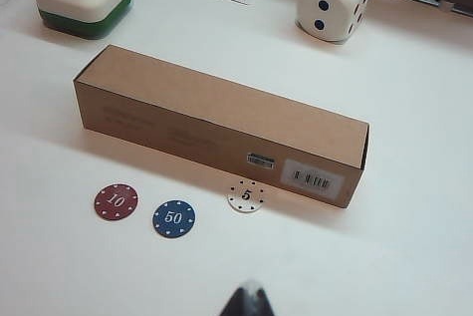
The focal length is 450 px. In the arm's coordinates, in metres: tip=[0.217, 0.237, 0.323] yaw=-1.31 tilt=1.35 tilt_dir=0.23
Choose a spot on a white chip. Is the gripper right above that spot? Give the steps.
White chip: pixel (246, 195)
Spot straight below the gripper: below the image
Error right in the image ≈ -0.003 m
Error up in the image ≈ 0.226 m
Image right, in the arm's axes = (cos(yaw), sin(yaw)) = (cos(-1.31), sin(-1.31)) = (0.258, -0.966)
Image up, in the arm's axes = (-sin(yaw), cos(yaw)) = (0.966, 0.258)
Move = error right × image right + error up × image up = -0.003 × (0.258, -0.966) + 0.226 × (0.966, 0.258) = (0.218, 0.061) m
Target = tip + move = (0.217, 0.237) + (0.218, 0.061) = (0.435, 0.298) m
Distance to move = √(0.218² + 0.061²) = 0.226 m
Lined up (within 0.02 m)? 0.226 ≥ 0.02, so no
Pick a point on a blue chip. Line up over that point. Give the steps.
Blue chip: pixel (173, 218)
Spot straight below the gripper: below the image
Error right in the image ≈ -0.069 m
Error up in the image ≈ 0.191 m
Image right, in the arm's axes = (cos(yaw), sin(yaw)) = (cos(-1.31), sin(-1.31)) = (0.258, -0.966)
Image up, in the arm's axes = (-sin(yaw), cos(yaw)) = (0.966, 0.258)
Move = error right × image right + error up × image up = -0.069 × (0.258, -0.966) + 0.191 × (0.966, 0.258) = (0.167, 0.116) m
Target = tip + move = (0.217, 0.237) + (0.167, 0.116) = (0.384, 0.353) m
Distance to move = √(0.167² + 0.116²) = 0.203 m
Lined up before moving (within 0.02 m)? 0.203 ≥ 0.02, so no
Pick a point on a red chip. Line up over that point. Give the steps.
Red chip: pixel (116, 201)
Spot straight below the gripper: below the image
Error right in the image ≈ -0.125 m
Error up in the image ≈ 0.203 m
Image right, in the arm's axes = (cos(yaw), sin(yaw)) = (cos(-1.31), sin(-1.31)) = (0.258, -0.966)
Image up, in the arm's axes = (-sin(yaw), cos(yaw)) = (0.966, 0.258)
Move = error right × image right + error up × image up = -0.125 × (0.258, -0.966) + 0.203 × (0.966, 0.258) = (0.164, 0.173) m
Target = tip + move = (0.217, 0.237) + (0.164, 0.173) = (0.381, 0.410) m
Distance to move = √(0.164² + 0.173²) = 0.238 m
Lined up before moving (within 0.02 m)? 0.238 ≥ 0.02, so no
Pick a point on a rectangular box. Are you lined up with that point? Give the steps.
Rectangular box: pixel (217, 123)
Spot straight below the gripper: below the image
Error right in the image ≈ -0.039 m
Error up in the image ≈ 0.259 m
Image right, in the arm's axes = (cos(yaw), sin(yaw)) = (cos(-1.31), sin(-1.31)) = (0.258, -0.966)
Image up, in the arm's axes = (-sin(yaw), cos(yaw)) = (0.966, 0.258)
Move = error right × image right + error up × image up = -0.039 × (0.258, -0.966) + 0.259 × (0.966, 0.258) = (0.240, 0.104) m
Target = tip + move = (0.217, 0.237) + (0.240, 0.104) = (0.457, 0.341) m
Distance to move = √(0.240² + 0.104²) = 0.262 m
Lined up (within 0.02 m)? 0.262 ≥ 0.02, so no
